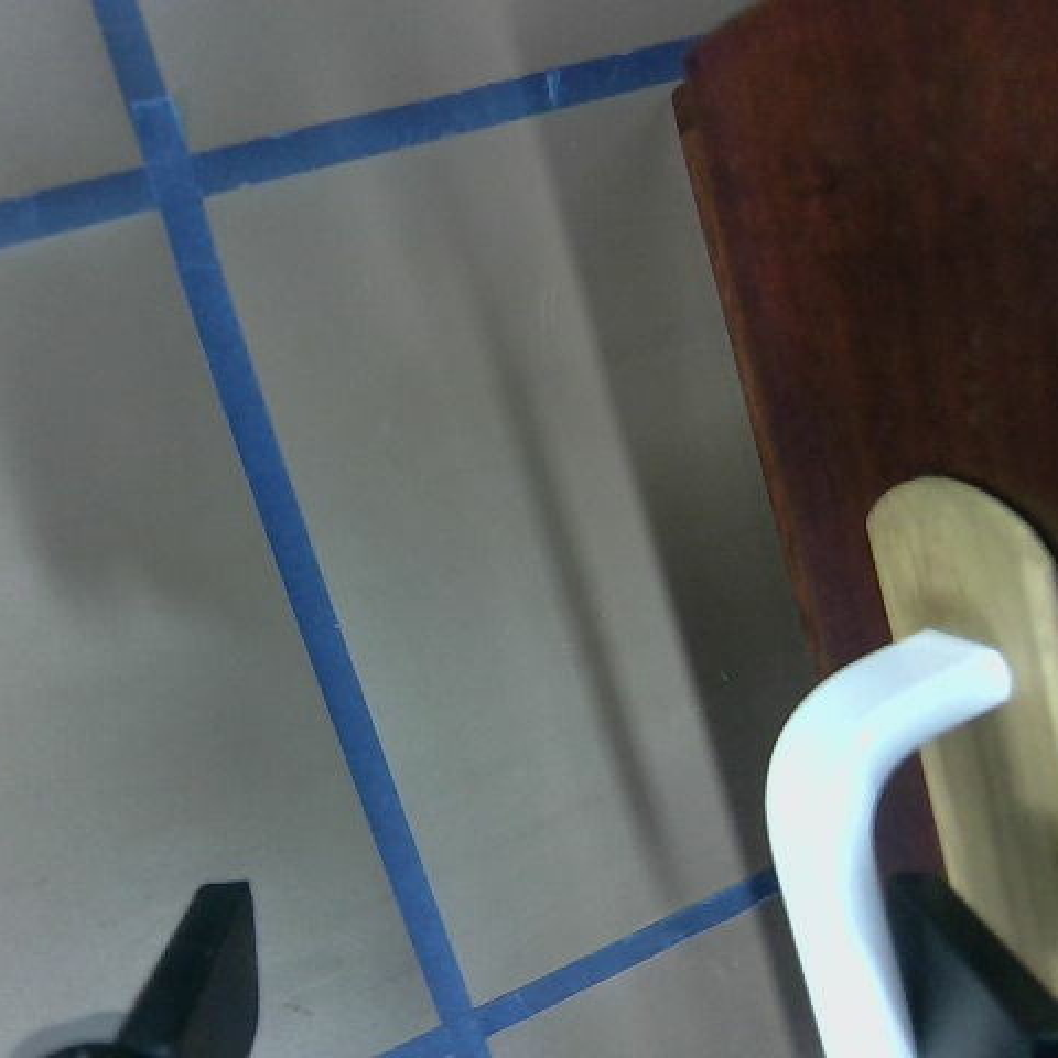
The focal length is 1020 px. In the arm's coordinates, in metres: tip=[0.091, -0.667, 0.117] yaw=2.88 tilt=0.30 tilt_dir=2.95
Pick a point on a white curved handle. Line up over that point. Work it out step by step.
White curved handle: pixel (931, 682)
Going straight down, the gripper lands at: (397, 710)
Offset right in the image: about 0.056 m
Offset up in the image: about 0.033 m
Image right, in the arm's axes = (cos(yaw), sin(yaw)) = (cos(2.88), sin(2.88)) = (-0.966, 0.259)
Image up, in the arm's axes = (-sin(yaw), cos(yaw)) = (-0.259, -0.966)
Move = offset right * image right + offset up * image up = 0.056 * (-0.966, 0.259) + 0.033 * (-0.259, -0.966) = (-0.063, -0.017) m
Target = tip + move = (0.091, -0.667) + (-0.063, -0.017) = (0.028, -0.684) m
Length of the move = sqrt((-0.063)^2 + (-0.017)^2) = 0.065 m
Lined up already (within 0.02 m)? 0.065 >= 0.02, so no
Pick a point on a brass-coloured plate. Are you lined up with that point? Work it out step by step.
Brass-coloured plate: pixel (966, 567)
Going straight down, the gripper lands at: (397, 710)
Offset right in the image: about 0.067 m
Offset up in the image: about 0.050 m
Image right, in the arm's axes = (cos(yaw), sin(yaw)) = (cos(2.88), sin(2.88)) = (-0.966, 0.259)
Image up, in the arm's axes = (-sin(yaw), cos(yaw)) = (-0.259, -0.966)
Move = offset right * image right + offset up * image up = 0.067 * (-0.966, 0.259) + 0.050 * (-0.259, -0.966) = (-0.078, -0.031) m
Target = tip + move = (0.091, -0.667) + (-0.078, -0.031) = (0.013, -0.698) m
Length of the move = sqrt((-0.078)^2 + (-0.031)^2) = 0.084 m
Lined up (within 0.02 m)? 0.084 >= 0.02, so no
